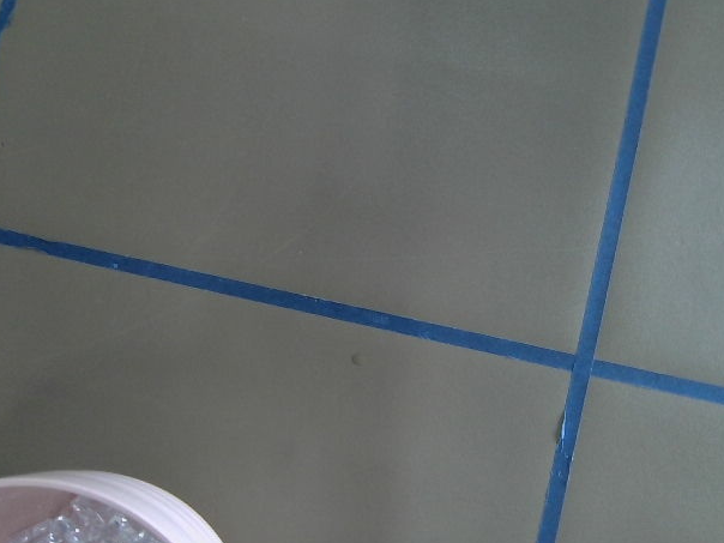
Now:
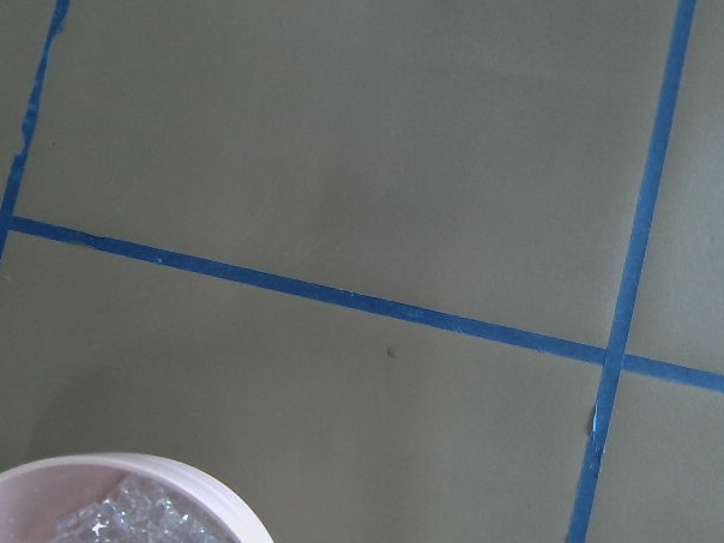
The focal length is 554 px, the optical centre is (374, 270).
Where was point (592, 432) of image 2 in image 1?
[561, 439]
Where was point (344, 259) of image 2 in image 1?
[308, 264]
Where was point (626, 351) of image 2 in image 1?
[595, 357]
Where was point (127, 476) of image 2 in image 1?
[77, 496]
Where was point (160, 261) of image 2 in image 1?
[115, 267]
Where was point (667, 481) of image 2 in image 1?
[636, 488]
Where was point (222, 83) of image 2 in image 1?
[179, 80]
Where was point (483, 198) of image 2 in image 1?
[450, 200]
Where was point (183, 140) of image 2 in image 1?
[139, 140]
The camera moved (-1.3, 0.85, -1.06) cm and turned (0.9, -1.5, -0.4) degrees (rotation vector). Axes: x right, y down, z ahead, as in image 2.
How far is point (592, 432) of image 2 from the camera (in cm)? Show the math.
Same point in image 1: (561, 439)
Lens distortion: small
Corrected for the turn = (561, 439) rotated by (-0.9, 1.5, 0.4) degrees = (577, 452)
Disparity in y = 452 - 432 = 20 px
Pixels from centre = 452 - 270 = 182 px
Depth = (focal length * move down - pixels from centre * move ahead) / disparity = (554 * 0.85 - 182 * (-1.06)) / 20 = (470.9 - (-192.92)) / 20 = 663.82 / 20 = 33.2 cm
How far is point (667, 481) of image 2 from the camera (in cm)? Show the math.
Same point in image 1: (636, 488)
Lens distortion: small
Corrected for the turn = (636, 488) rotated by (-0.9, 1.5, 0.4) degrees = (654, 503)
Disparity in y = 503 - 481 = 22 px
Pixels from centre = 503 - 270 = 233 px
Depth = (focal length * move down - pixels from centre * move ahead) / disparity = (554 * 0.85 - 233 * (-1.06)) / 22 = (470.9 - (-246.98)) / 22 = 717.88 / 22 = 32.6 cm
